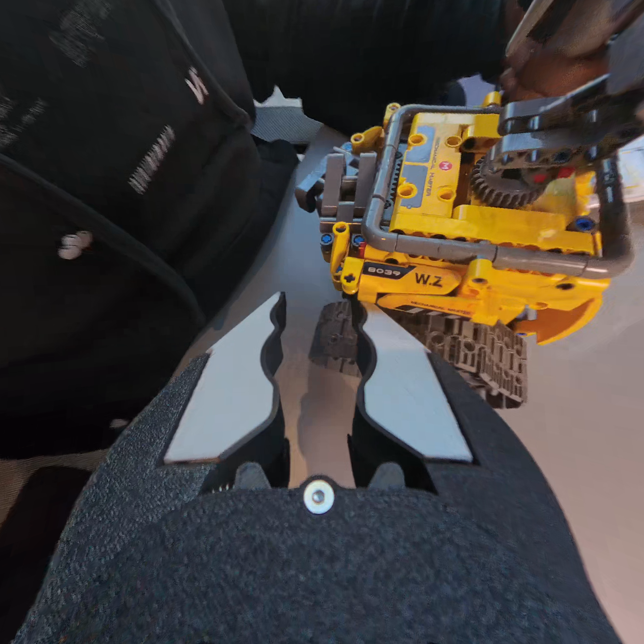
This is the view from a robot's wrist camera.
Work out whether point <383, 627> or point <440, 6> is the more distant one. Answer in a sentence. -> Point <440, 6> is further.
Work out whether point <569, 452> or point <243, 52> is the more distant one. Answer in a sentence. -> Point <243, 52> is further.
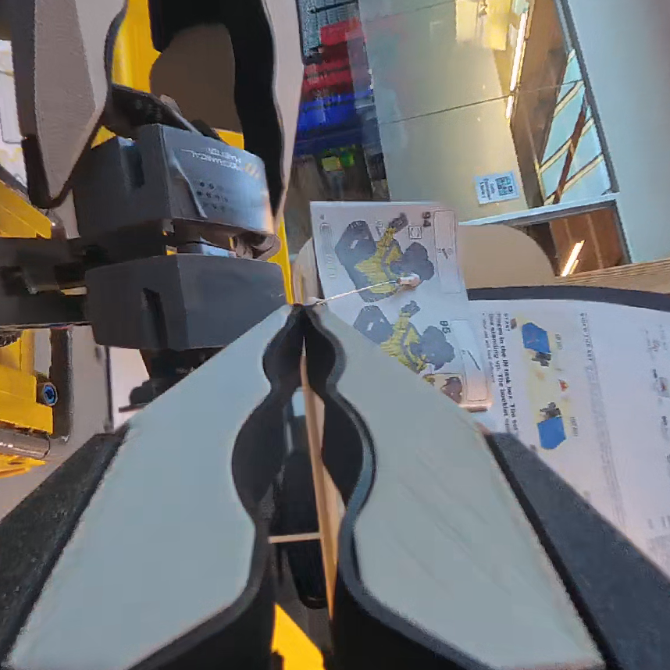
Work out whether point <247, 378> or point <58, 178> is the more distant one. Answer in a sentence. -> Point <58, 178> is further.
Work out whether point <643, 220> or point <155, 126> is the more distant one. Answer in a sentence. -> Point <643, 220> is further.
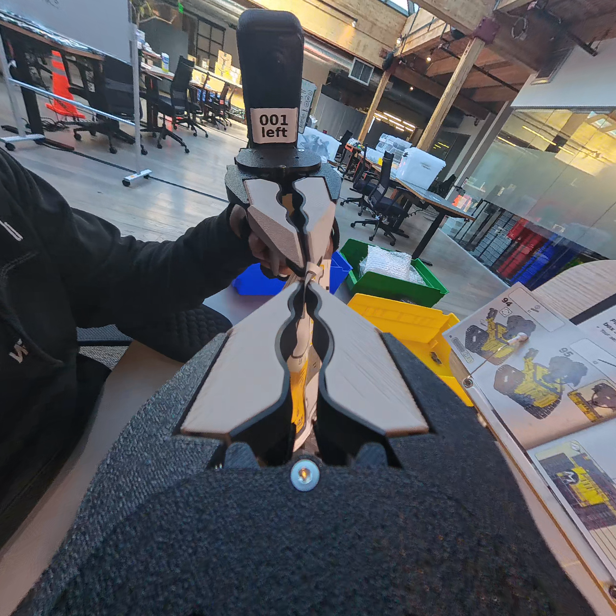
Work out whether point <366, 202> or point <538, 489> is the more distant one. Answer in a sentence. -> Point <366, 202> is further.
Work out whether point <607, 235> or point <531, 383> is the more distant one. Answer in a sentence. -> Point <607, 235> is further.
